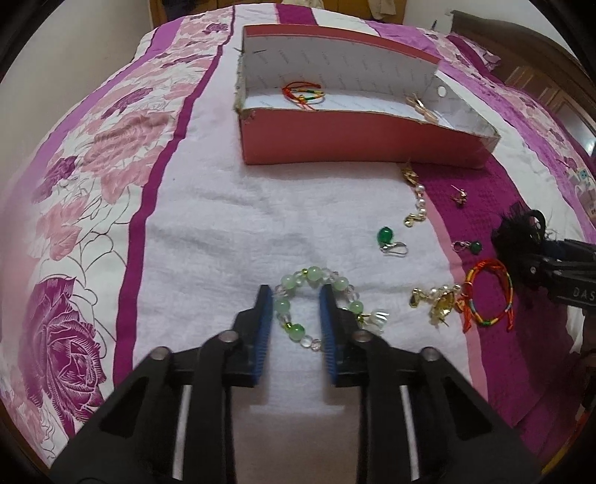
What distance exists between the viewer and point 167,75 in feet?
0.904

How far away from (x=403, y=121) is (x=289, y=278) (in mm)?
129

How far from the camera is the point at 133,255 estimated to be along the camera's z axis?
0.380 ft

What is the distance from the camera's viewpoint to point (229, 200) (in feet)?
0.458

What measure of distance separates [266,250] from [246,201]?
0.037 meters

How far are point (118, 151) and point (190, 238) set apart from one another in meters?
0.160

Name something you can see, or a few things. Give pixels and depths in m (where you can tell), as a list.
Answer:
- green drop earring (385,236): 0.129 m
- box (336,138): 0.144 m
- bed (209,209): 0.136 m
- green bead bracelet (314,279)
- red cord bracelet (488,294)

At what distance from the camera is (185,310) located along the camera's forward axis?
104mm

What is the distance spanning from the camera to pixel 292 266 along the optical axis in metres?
0.119

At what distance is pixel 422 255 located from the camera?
12.5cm

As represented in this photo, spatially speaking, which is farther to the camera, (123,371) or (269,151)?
(269,151)

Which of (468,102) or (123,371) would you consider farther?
(468,102)

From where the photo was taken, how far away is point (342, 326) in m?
0.083

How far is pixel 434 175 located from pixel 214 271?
0.621 ft

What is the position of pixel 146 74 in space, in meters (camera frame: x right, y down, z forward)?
(-0.315, -0.347, 0.316)

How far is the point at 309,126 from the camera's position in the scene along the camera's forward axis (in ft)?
0.438

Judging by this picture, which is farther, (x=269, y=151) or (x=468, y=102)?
(x=468, y=102)

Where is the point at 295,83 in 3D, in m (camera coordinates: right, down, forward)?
(0.002, -0.193, 0.242)
